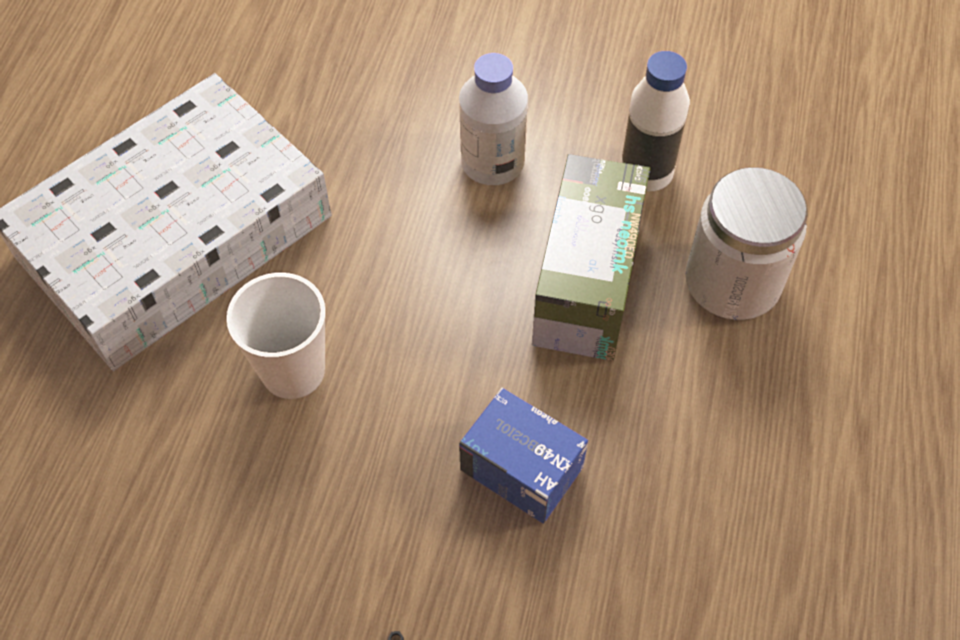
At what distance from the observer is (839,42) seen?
106.1 centimetres

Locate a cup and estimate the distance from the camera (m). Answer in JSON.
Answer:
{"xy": [281, 327], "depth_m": 0.877}

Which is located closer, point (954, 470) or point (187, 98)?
point (954, 470)

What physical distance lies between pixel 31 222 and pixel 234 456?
244mm

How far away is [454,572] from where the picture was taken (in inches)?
31.73

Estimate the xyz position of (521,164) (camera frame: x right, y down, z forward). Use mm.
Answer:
(35, -132, 978)

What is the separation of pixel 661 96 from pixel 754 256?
148 millimetres

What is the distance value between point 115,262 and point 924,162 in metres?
0.673

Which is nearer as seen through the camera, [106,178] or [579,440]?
[579,440]

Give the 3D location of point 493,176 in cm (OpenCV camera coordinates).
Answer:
(1.1, -12.0, 96.8)

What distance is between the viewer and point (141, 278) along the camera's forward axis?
863 millimetres

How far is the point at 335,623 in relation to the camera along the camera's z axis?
78.8 centimetres

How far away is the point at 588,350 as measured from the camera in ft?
2.904

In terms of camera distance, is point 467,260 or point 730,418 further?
point 467,260

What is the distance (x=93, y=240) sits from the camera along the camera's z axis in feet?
2.890

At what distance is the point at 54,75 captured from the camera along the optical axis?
41.11 inches

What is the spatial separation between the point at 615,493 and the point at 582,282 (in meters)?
0.155

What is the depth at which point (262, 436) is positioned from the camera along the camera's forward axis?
860 millimetres
